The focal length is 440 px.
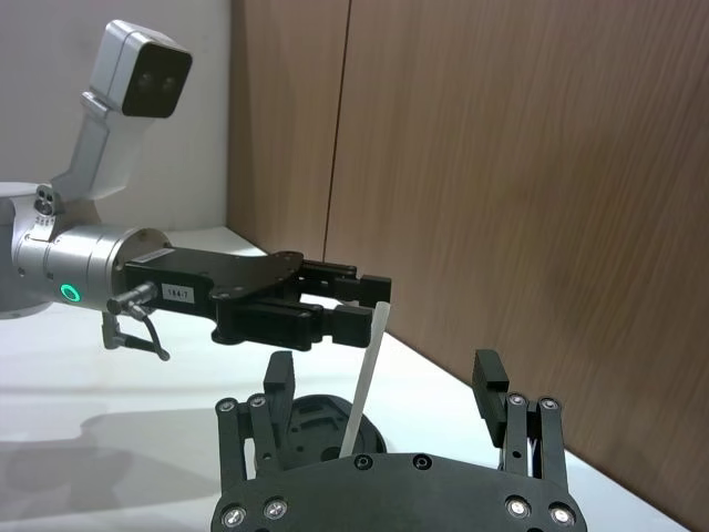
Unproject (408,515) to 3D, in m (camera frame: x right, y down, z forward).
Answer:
(0.012, 0.058, 0.101)

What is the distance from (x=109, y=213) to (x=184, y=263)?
2.367ft

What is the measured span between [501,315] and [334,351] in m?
0.22

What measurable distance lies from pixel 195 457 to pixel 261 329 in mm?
259

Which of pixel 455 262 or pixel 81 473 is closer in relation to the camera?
pixel 81 473

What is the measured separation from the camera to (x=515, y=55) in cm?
43.0

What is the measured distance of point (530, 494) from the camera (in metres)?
0.11

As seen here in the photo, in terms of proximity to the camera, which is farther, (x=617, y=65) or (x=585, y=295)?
(x=585, y=295)

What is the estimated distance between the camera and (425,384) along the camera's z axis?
1.773 ft

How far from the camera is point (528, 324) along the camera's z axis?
18.50 inches

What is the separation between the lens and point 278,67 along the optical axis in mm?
745

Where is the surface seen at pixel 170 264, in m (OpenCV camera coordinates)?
(-0.108, -0.001, 0.252)

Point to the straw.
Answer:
(366, 378)

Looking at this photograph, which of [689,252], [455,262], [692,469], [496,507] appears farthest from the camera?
[455,262]

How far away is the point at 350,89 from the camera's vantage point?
2.035ft

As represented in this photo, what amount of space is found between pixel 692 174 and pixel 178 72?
375 mm

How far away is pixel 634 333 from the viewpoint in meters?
0.39

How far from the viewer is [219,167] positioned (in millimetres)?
952
